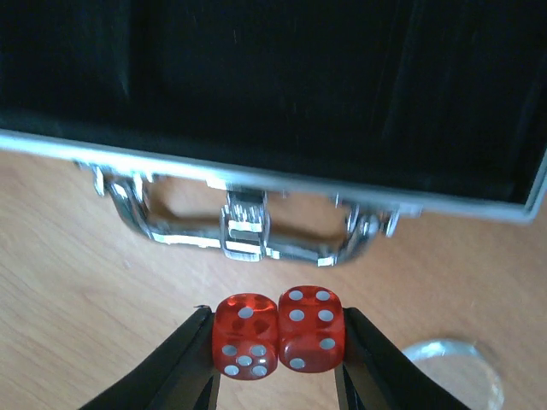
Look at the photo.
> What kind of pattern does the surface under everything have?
Light wood grain
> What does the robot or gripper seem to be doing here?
Handling small red objects near a case
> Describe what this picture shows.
Two red dice with pale dots sit at the tips of a black gripper, above a wood-look surface with a dark-lined, metal-edged case and a clear round object at the lower right.
> From the camera, how far is the spot at 67,54? Reply in plain English.
It's roughly 12.1 cm from the lens.
> More than 30 cm between the camera and the case handle at pixel 239,231?
no
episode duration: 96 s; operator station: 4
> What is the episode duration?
96 s
